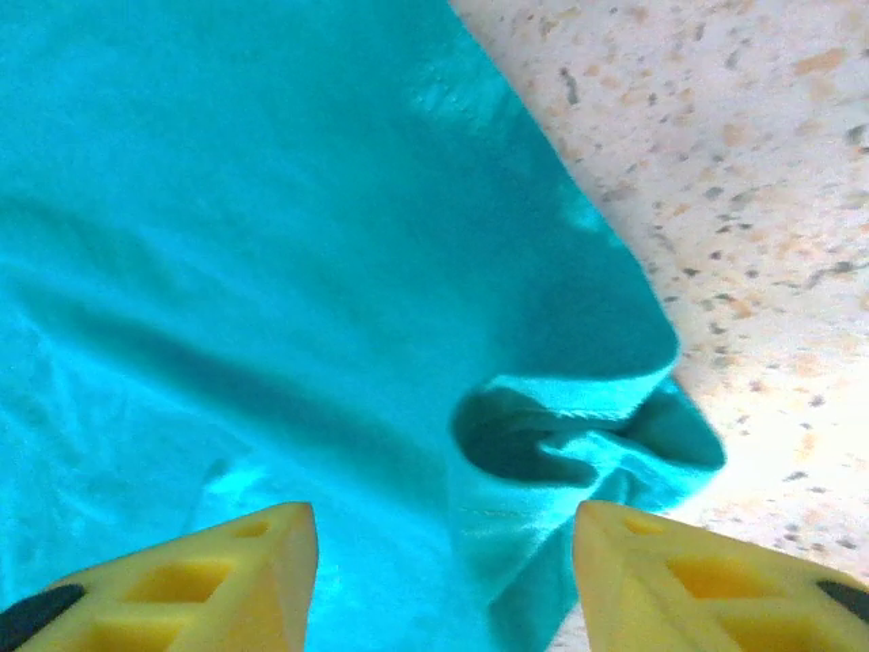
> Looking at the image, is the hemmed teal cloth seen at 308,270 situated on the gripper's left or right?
left
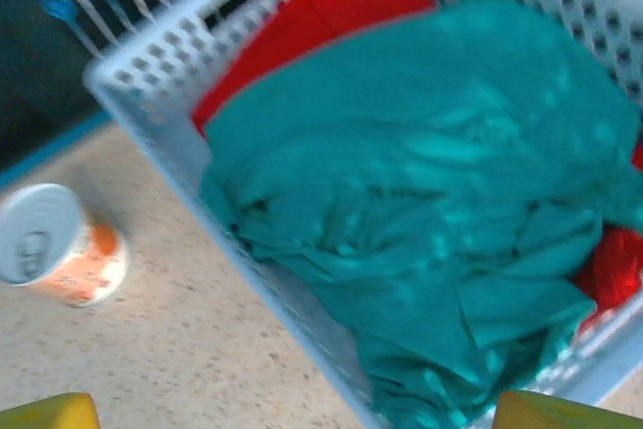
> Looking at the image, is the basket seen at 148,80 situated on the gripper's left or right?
left
